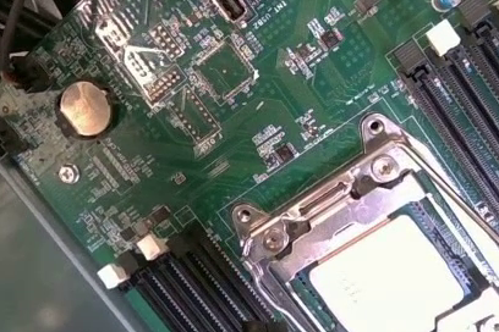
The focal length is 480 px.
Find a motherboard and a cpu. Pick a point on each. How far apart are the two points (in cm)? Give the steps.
Motherboard: at (242, 75), depth ~ 16.7 cm
Cpu: at (384, 278), depth ~ 16.8 cm
Difference in the image plane ~ 8.7 cm
Depth difference = 16.8 - 16.7 = 0.1 cm
Distance = sqrt(difference in the image plane**2 + depth difference**2) = sqrt(8.7**2 + 0.1**2) = 8.7 cm
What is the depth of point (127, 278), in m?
0.18
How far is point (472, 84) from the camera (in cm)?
15.0
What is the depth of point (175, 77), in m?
0.17
